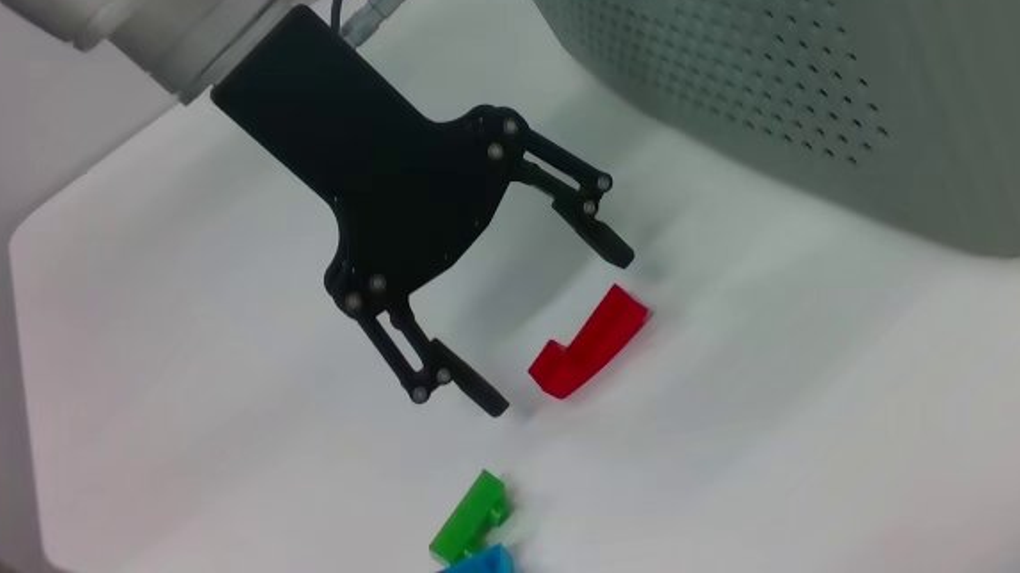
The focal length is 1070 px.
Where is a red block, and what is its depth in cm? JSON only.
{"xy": [591, 344], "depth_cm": 41.0}
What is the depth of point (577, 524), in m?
0.364
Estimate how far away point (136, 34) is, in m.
0.329
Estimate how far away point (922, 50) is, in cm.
30.4
